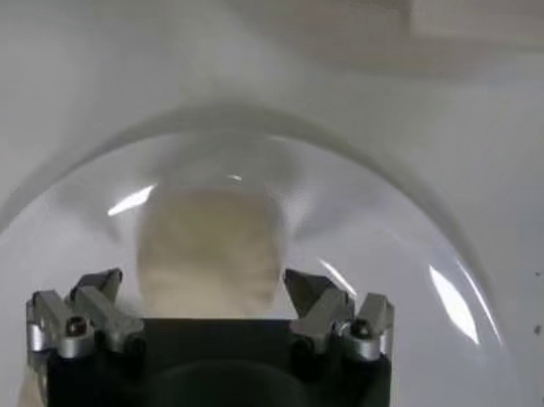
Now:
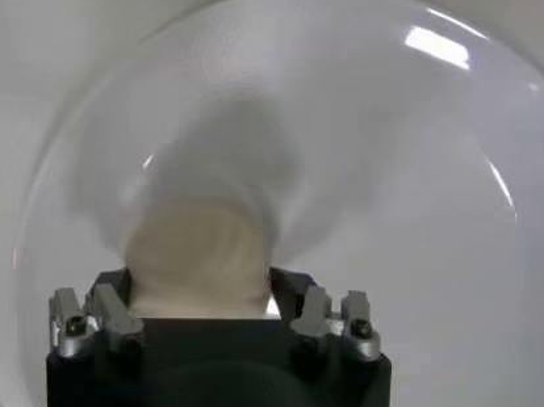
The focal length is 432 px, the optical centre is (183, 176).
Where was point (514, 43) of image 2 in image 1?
[397, 164]
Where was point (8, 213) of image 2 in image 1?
out of view
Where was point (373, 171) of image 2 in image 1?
[275, 288]
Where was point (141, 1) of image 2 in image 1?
[60, 137]
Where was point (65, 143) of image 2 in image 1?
out of view
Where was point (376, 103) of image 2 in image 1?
[271, 226]
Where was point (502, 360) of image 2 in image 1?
out of view
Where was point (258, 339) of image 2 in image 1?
on the gripper
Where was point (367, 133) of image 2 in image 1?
[266, 253]
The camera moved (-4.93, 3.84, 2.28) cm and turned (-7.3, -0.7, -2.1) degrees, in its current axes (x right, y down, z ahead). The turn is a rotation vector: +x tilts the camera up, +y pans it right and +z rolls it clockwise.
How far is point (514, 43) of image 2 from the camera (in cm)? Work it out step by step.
Same point in image 1: (397, 164)
Lens distortion: small
Corrected for the turn = (397, 164) rotated by (7.3, 0.7, 2.1) degrees = (407, 116)
Shift in x = 407 - 514 = -107 px
Pixels from centre = 407 - 183 = 224 px
Depth = (focal length · move right - pixels from centre · move ahead) / shift = (432 · (-4.93) - 224 · 2.28) / (-107) = (-2129.76 - 510.72) / (-107) = -2640.48 / (-107) = 24.7 cm
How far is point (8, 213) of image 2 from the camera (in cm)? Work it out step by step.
Same point in image 1: out of view, so can't triangulate
Depth by eye ≈ 24.8 cm
